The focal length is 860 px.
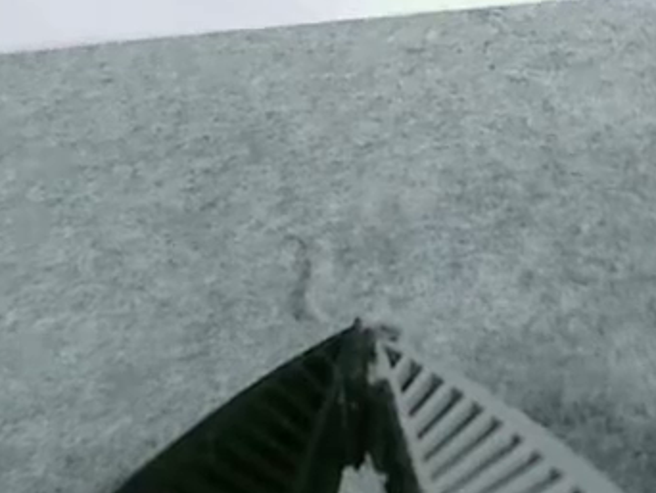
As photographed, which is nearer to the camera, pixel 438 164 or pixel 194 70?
pixel 438 164

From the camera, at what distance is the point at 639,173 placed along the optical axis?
12.40 inches

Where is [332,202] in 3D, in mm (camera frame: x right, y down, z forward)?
(2, -17, 341)

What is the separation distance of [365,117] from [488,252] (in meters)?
0.111

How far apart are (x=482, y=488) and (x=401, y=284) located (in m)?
0.202

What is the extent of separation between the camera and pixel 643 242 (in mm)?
286

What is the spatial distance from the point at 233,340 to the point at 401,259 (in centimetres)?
6.4

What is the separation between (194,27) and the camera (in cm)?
48.2

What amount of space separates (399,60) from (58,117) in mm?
169

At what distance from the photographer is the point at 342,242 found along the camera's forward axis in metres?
0.320

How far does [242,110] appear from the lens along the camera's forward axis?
16.16 inches

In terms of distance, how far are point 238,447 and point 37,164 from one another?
1.084 ft

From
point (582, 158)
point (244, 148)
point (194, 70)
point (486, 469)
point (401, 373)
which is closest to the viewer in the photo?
point (486, 469)

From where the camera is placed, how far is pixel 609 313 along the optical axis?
266 millimetres

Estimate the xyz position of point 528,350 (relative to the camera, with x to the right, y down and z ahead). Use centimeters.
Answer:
(6.1, 3.2, 26.1)

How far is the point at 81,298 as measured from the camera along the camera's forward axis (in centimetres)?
32.6

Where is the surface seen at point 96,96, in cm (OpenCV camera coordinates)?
(-11.5, -7.6, 44.9)

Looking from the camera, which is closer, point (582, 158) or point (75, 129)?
point (582, 158)

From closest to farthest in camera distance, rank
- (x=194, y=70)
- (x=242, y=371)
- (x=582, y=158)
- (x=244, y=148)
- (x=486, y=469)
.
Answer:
(x=486, y=469), (x=242, y=371), (x=582, y=158), (x=244, y=148), (x=194, y=70)

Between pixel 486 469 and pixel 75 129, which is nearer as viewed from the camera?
pixel 486 469

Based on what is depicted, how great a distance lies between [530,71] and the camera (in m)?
0.388

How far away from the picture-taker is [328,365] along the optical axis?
0.411 feet

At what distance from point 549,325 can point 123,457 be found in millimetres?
134
